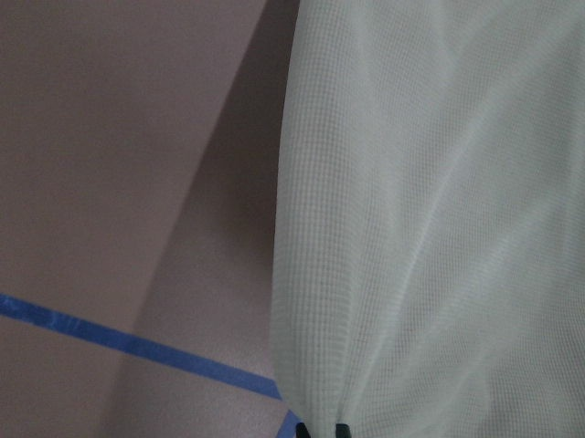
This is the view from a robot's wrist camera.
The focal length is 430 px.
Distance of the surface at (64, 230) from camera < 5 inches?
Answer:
no
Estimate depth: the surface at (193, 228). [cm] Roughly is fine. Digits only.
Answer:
22
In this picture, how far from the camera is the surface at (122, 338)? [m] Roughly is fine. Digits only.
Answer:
0.21
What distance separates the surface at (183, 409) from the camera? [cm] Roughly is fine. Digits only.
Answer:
22
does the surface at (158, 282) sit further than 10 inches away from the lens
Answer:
no
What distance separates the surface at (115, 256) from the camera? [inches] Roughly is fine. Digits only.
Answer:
8
